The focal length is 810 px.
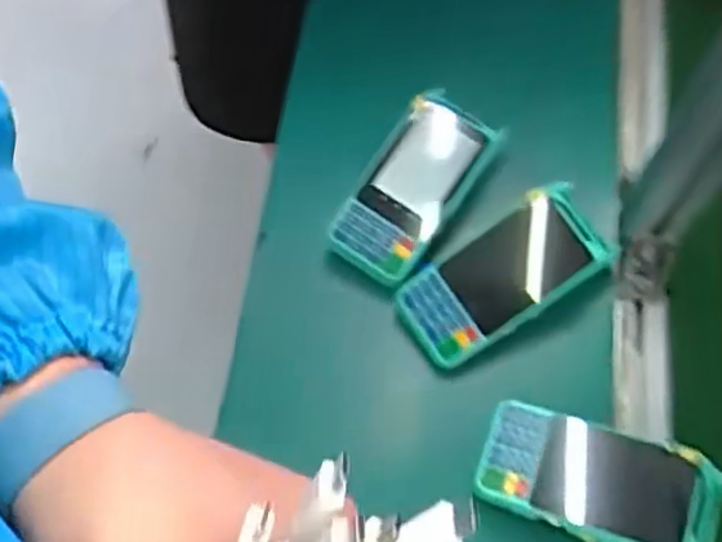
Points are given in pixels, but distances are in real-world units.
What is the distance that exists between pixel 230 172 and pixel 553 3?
876mm

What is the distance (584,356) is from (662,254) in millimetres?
103

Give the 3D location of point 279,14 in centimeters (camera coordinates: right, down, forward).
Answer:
(-13.4, -41.9, 132.3)

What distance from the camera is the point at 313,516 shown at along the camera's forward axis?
0.202m

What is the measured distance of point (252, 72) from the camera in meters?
1.430

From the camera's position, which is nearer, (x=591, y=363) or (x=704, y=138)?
(x=704, y=138)

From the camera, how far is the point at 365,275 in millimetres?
672

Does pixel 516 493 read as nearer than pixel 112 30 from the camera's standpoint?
Yes

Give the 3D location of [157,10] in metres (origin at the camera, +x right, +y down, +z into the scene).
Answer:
(-0.342, -0.438, 1.360)

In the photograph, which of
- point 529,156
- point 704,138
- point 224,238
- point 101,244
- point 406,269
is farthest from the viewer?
point 224,238

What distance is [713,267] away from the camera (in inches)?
31.90

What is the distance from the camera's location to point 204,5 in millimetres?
1287

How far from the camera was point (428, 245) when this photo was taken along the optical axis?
25.73 inches

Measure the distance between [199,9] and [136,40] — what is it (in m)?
0.218

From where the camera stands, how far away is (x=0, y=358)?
0.769 feet

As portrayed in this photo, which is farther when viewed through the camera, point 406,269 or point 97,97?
point 97,97

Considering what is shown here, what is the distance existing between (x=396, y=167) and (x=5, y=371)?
0.940 metres

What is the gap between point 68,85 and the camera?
5.392ft

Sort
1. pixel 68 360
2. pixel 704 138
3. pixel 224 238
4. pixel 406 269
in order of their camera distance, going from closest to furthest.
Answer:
pixel 68 360, pixel 704 138, pixel 406 269, pixel 224 238

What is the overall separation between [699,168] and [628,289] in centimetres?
13.7

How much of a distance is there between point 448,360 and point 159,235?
129.9 cm

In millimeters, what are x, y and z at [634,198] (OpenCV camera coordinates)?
(210, -56, 619)

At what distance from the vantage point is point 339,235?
0.651 meters
